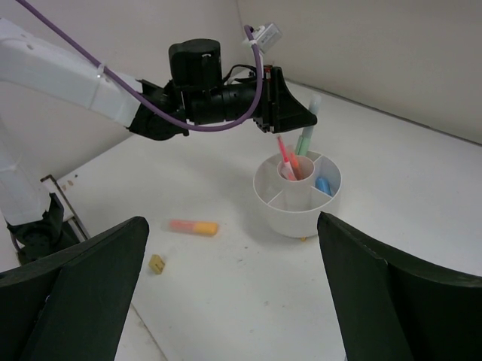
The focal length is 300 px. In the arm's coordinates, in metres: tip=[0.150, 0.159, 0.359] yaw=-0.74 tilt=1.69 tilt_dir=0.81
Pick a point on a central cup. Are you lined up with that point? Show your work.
Central cup: at (294, 186)
Where the gripper would land if lowered vertically: below the picture
Error right in the picture ≈ 0.050 m
Error up in the picture ≈ 0.249 m
Picture right, in the arm's axes = (cos(yaw), sin(yaw)) = (cos(-0.74), sin(-0.74)) = (0.738, -0.674)
Picture up, in the arm's axes = (-sin(yaw), cos(yaw)) = (0.674, 0.738)
Move = error right × picture right + error up × picture up = 0.050 × (0.738, -0.674) + 0.249 × (0.674, 0.738) = (0.205, 0.150) m
New position = tip + move = (0.150, 0.159) + (0.205, 0.150) = (0.355, 0.309) m
Length of the move = √(0.205² + 0.150²) = 0.254 m
Lined up (within 0.02 m)? 0.254 ≥ 0.02, so no
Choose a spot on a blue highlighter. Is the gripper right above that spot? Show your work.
Blue highlighter: at (324, 184)
Where the gripper would land if lowered vertically: below the picture
Error right in the picture ≈ 0.104 m
Error up in the picture ≈ 0.278 m
Picture right, in the arm's axes = (cos(yaw), sin(yaw)) = (cos(-0.74), sin(-0.74)) = (0.738, -0.674)
Picture up, in the arm's axes = (-sin(yaw), cos(yaw)) = (0.674, 0.738)
Move = error right × picture right + error up × picture up = 0.104 × (0.738, -0.674) + 0.278 × (0.674, 0.738) = (0.264, 0.135) m
New position = tip + move = (0.150, 0.159) + (0.264, 0.135) = (0.414, 0.294) m
Length of the move = √(0.264² + 0.135²) = 0.297 m
Lined up (within 0.02 m)? 0.297 ≥ 0.02, so no
